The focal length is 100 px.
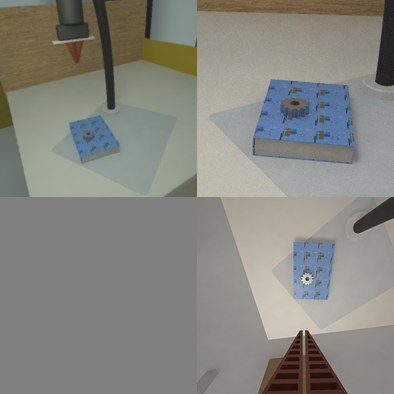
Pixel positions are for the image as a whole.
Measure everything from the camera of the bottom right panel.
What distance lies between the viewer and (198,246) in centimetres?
109.7

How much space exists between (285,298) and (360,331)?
136.9cm

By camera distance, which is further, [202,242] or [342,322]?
[202,242]

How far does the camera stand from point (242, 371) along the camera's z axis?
5.651ft

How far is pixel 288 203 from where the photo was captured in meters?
0.34

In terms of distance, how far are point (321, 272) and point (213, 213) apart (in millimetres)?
1229

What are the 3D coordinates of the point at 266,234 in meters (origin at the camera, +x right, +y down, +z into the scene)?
(-0.102, -0.228, 0.380)

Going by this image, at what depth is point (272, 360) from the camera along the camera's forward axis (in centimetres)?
154.4

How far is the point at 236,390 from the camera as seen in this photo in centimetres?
190.7

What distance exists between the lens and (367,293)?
421 millimetres

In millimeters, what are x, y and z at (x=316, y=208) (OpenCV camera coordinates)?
(76, -302, 337)

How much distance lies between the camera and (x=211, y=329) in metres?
1.46

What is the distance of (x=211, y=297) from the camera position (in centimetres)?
128.5

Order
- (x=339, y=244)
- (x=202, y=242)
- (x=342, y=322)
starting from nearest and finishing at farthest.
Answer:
(x=339, y=244) < (x=342, y=322) < (x=202, y=242)

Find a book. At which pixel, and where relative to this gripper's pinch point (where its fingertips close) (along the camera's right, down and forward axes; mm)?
(315, 266), offset (70, -156, 260)

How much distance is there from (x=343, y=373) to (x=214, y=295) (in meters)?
2.25

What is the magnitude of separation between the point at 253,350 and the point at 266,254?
1.58 m

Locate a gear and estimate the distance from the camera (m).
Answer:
(305, 276), 0.372 m

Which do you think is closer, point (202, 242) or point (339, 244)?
point (339, 244)
